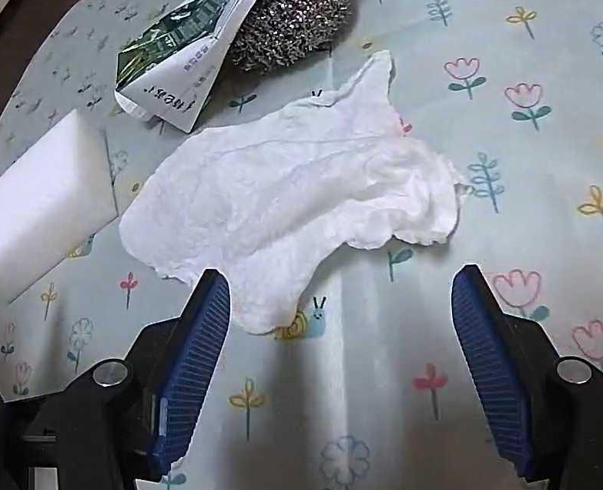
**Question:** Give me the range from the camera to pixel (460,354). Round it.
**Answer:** approx. 14 centimetres

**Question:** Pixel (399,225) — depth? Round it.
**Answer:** approx. 15 centimetres

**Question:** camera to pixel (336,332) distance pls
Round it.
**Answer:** approx. 16 centimetres

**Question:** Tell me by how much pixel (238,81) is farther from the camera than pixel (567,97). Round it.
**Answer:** approx. 8 centimetres

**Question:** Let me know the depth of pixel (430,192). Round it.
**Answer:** approx. 15 centimetres

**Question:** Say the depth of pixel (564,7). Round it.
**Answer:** approx. 17 centimetres

